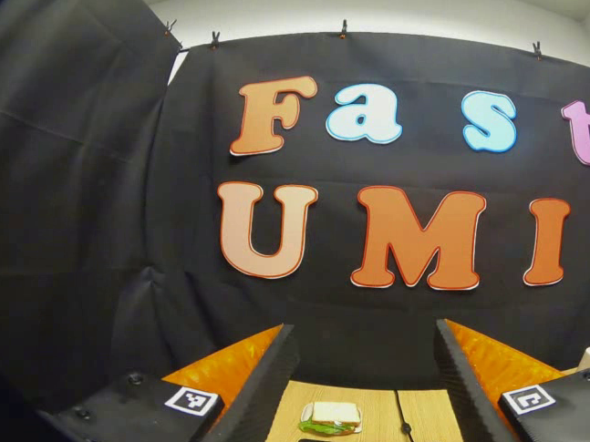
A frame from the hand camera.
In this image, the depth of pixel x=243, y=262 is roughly 87.2 centimeters.
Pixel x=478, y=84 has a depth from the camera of 71.7 centimeters.
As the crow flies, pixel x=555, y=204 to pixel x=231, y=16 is 195.8 centimeters.
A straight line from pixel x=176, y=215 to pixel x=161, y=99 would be 55.0 centimeters long.
